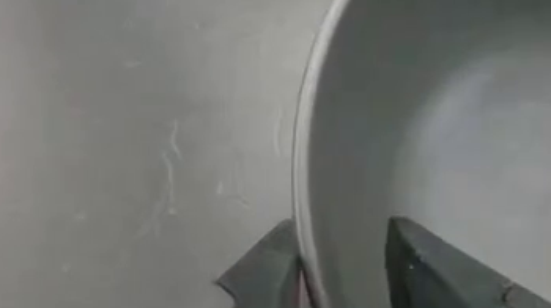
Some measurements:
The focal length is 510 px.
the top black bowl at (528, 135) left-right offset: 6.0 cm right
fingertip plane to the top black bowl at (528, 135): 4.9 cm
